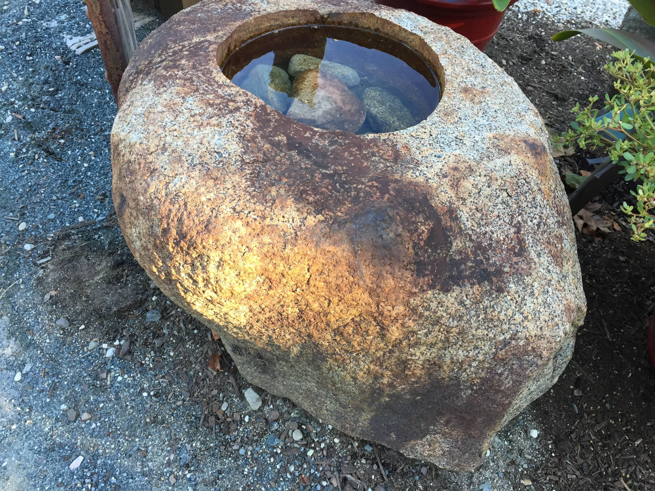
(1) Tell me how wide the dry brown leaf at 593,220 is.
Solution: 2.1 inches
(2) What's the overall length of the circular opening in stone?
Solution: 10.8 inches
(3) I'd like the real length of the tan river rock at 325,103, please.
Solution: 3.6 inches
(4) How far away from the viewer does the circular opening in stone sit?
Solution: 32.1 inches
